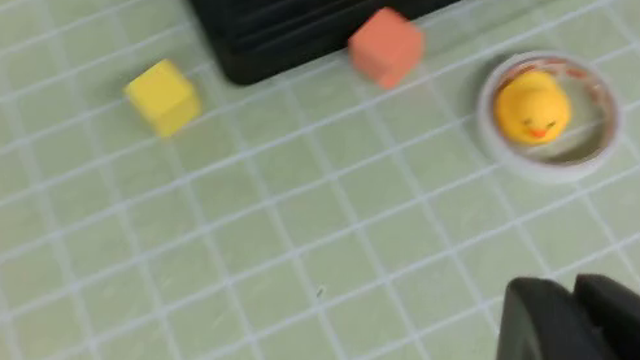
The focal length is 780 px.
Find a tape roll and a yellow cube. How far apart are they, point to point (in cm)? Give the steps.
Tape roll: pixel (569, 165), depth ≈ 53.0 cm
Yellow cube: pixel (162, 94), depth ≈ 55.9 cm
Gap across the image ≈ 28.2 cm
Depth gap = 55.9 - 53.0 = 2.9 cm
Total distance = √(gap across the image² + depth gap²) = √(28.2² + 2.9²) = 28.3 cm
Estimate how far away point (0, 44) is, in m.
0.64
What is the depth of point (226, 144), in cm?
57.3
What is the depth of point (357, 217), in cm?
53.9
